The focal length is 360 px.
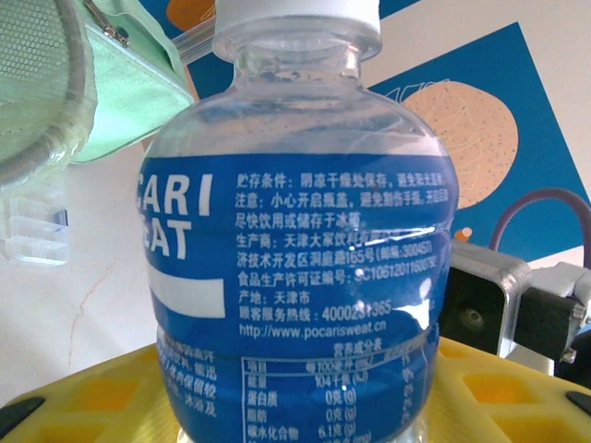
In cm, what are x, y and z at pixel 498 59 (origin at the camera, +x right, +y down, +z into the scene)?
(36.3, -29.0, 64.5)

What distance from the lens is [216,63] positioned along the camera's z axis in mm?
766

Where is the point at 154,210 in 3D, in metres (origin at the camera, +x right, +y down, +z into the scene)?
(-0.022, -0.002, 0.058)

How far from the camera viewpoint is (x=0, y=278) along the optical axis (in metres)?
0.388

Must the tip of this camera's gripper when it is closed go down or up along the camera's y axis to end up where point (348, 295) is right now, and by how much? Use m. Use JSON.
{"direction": "up", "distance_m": 0.024}

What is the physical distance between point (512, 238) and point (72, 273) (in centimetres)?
71.5

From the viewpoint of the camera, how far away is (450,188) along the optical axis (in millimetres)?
62

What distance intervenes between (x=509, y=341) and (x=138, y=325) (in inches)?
21.02

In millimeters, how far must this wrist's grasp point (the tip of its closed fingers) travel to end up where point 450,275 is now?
85

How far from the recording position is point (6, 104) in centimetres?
18.0

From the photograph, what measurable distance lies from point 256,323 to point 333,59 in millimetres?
46

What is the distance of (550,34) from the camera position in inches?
24.53

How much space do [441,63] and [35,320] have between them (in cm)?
74.2

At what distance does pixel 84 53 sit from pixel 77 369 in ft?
1.276

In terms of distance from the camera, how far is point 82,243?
0.508 meters

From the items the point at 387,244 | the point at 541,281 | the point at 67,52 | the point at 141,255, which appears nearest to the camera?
the point at 387,244

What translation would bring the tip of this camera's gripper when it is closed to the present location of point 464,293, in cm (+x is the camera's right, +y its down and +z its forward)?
(6.7, -0.5, 5.3)

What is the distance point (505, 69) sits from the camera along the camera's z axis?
0.643 metres

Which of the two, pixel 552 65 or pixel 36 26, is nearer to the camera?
pixel 36 26

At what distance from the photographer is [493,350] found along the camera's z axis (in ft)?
0.469

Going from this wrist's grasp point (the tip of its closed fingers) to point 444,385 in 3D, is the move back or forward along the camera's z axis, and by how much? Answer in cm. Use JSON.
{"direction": "back", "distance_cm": 2.5}

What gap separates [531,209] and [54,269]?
29.85 inches

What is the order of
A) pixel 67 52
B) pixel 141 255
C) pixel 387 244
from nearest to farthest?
pixel 387 244 → pixel 67 52 → pixel 141 255

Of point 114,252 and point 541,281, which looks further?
point 114,252

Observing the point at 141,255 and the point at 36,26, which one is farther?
the point at 141,255

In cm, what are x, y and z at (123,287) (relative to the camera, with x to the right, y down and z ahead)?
(-26.4, 10.2, 55.1)

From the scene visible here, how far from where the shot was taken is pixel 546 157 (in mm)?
638
